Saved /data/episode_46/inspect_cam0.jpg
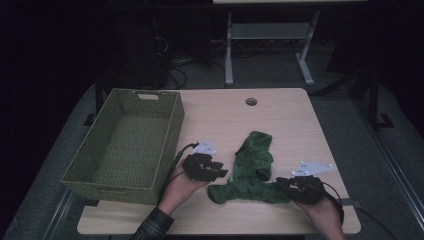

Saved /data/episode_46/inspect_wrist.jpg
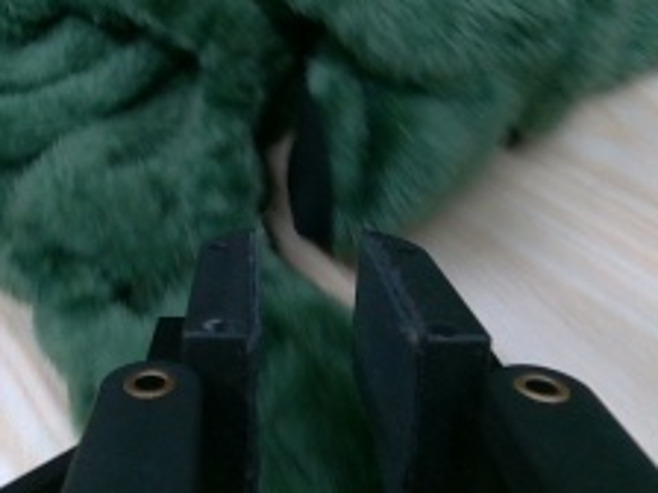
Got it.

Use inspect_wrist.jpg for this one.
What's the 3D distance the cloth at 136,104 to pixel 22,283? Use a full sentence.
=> The vector from the cloth at 136,104 to pixel 22,283 has a length of 0.054 meters.
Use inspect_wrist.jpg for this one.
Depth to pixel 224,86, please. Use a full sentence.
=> Pixel 224,86 sits 0.152 meters from the camera.
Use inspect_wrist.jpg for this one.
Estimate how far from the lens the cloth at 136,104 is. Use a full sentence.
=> Seen from the camera, the cloth at 136,104 lies at a depth of 0.159 meters.
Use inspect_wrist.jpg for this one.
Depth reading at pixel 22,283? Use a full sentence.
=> The depth at pixel 22,283 is 0.140 meters.
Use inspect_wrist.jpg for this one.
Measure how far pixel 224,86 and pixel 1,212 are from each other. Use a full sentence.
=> As the crow flies, pixel 224,86 to pixel 1,212 is 0.062 meters.
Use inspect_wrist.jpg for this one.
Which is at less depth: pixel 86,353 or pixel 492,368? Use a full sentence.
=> Weighing pixel 86,353 against pixel 492,368 for camera distance, the nearer is pixel 492,368.
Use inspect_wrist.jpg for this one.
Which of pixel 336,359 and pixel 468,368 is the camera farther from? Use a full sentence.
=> Of pixel 336,359 and pixel 468,368, the camera is farther from pixel 336,359.
